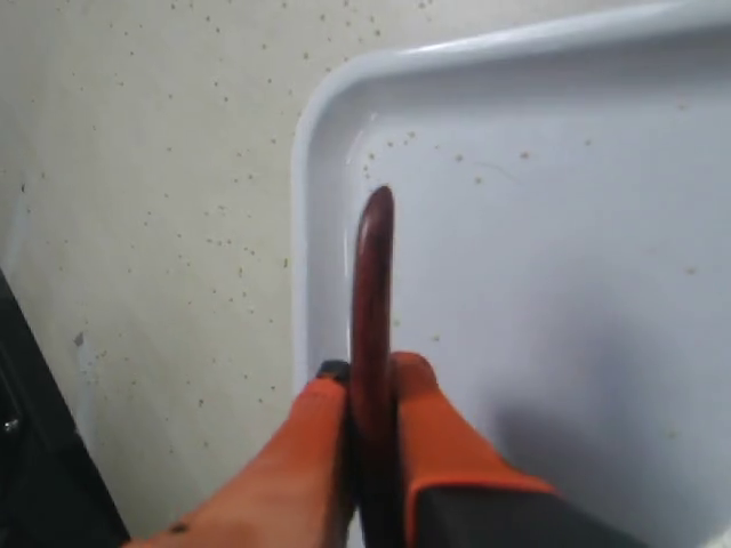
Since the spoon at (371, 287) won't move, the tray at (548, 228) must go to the left in the image to meet it.
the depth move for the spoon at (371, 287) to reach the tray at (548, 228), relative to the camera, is farther
